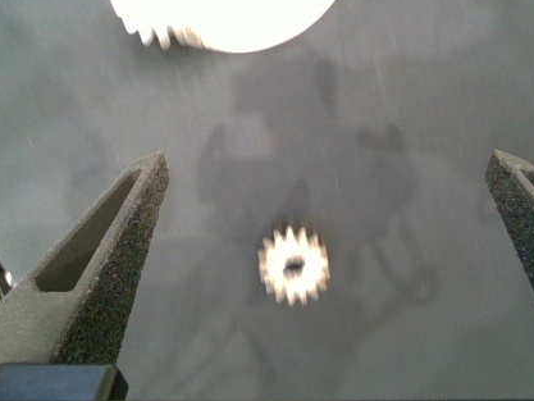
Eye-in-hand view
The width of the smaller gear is 42 mm.
